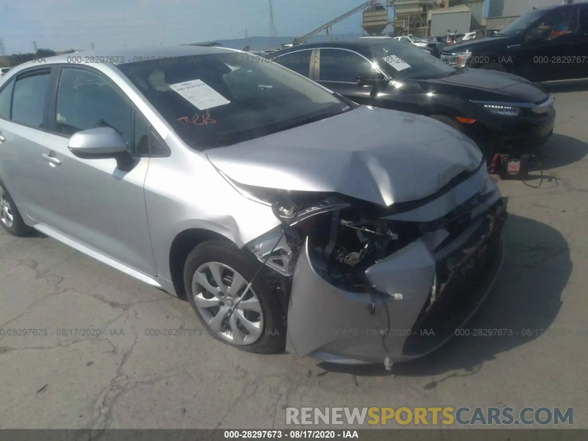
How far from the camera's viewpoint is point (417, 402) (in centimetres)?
239

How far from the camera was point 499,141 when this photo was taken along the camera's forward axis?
5.02m

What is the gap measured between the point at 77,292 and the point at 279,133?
212cm

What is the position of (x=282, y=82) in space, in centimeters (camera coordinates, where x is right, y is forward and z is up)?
(-9, 373, 109)

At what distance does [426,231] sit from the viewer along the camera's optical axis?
7.75ft

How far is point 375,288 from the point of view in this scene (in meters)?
2.22

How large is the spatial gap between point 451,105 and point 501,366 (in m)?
3.39

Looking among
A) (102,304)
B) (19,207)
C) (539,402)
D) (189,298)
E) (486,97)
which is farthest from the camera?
(486,97)

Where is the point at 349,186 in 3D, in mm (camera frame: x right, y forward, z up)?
(276, 2330, 166)

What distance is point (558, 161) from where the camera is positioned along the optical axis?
5.48 metres

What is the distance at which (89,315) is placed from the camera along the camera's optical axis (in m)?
3.41

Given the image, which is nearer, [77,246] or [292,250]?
[292,250]

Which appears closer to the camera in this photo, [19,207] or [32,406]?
[32,406]

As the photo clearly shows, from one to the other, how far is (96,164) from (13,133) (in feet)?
4.39

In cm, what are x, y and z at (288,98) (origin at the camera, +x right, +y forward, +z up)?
(-4, 351, 91)

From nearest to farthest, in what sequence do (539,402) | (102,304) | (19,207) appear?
(539,402)
(102,304)
(19,207)

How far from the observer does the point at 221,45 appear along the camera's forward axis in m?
5.29

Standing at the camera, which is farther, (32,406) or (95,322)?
(95,322)

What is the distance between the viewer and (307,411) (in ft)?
7.93

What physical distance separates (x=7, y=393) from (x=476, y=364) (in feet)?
8.88

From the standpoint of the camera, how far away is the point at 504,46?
948 cm

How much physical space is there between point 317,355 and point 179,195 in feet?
3.85

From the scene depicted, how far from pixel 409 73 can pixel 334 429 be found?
458cm
